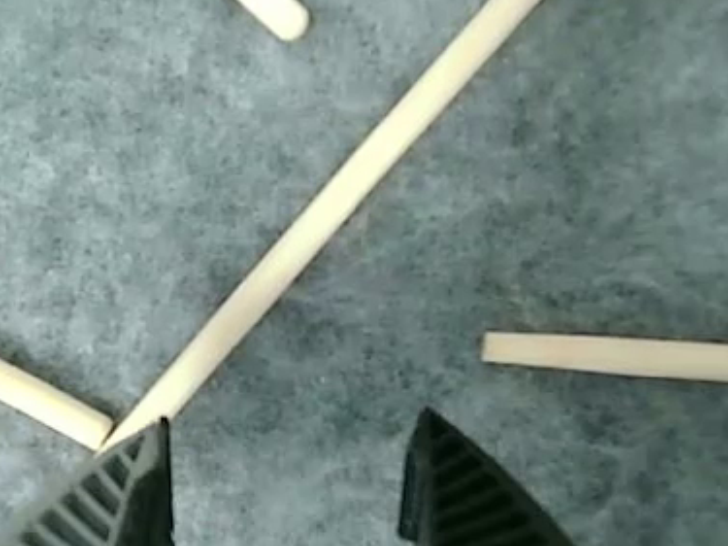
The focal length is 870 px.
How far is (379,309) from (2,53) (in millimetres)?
71

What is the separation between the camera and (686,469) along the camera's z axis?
5.63 inches

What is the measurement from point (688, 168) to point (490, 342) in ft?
0.13

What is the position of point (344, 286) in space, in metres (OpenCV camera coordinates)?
(-0.003, 0.002, 0.139)

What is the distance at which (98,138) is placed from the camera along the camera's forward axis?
136mm

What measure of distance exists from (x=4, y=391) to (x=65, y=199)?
0.03 meters

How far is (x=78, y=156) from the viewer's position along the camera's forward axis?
13.6cm

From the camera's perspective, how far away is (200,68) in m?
0.14

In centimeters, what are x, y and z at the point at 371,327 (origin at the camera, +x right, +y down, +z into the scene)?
(0.1, 0.9, 14.0)

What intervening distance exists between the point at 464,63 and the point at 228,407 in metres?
0.06

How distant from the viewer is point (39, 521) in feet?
0.32

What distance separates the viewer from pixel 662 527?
14.3 centimetres

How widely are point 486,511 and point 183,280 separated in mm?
61

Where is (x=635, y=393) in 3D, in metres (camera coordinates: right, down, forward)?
(0.042, 0.019, 0.142)

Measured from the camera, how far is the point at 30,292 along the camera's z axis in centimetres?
13.7

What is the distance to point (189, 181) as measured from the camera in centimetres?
13.7

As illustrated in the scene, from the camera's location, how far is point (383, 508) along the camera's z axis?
0.14 meters
